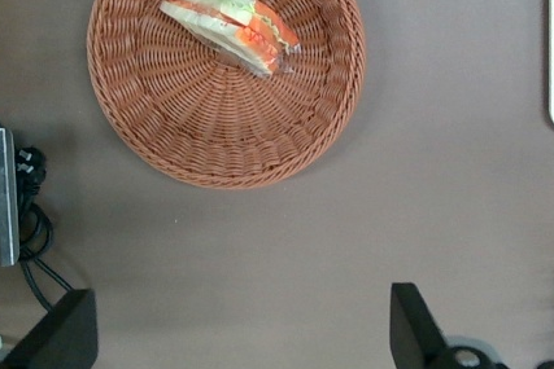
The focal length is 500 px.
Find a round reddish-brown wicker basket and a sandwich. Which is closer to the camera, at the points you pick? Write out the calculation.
Round reddish-brown wicker basket: at (216, 124), depth ≈ 59.1 cm
Sandwich: at (235, 23), depth ≈ 45.7 cm
Compare the depths: 45.7 < 59.1
Closer: sandwich
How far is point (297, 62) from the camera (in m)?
0.582
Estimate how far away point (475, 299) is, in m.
0.657
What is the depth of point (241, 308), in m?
0.647
